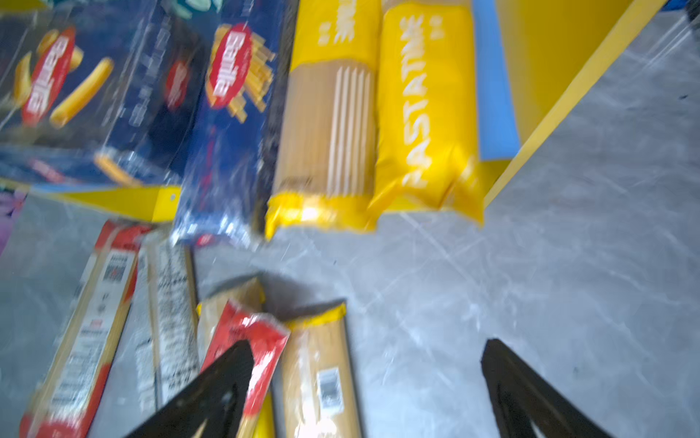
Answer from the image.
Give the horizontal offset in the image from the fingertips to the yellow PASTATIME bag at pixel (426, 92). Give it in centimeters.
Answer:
right by 4.0
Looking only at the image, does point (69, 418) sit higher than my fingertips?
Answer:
no
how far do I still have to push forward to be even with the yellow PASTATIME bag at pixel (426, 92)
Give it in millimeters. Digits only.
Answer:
105
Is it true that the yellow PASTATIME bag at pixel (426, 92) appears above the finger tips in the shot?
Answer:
yes
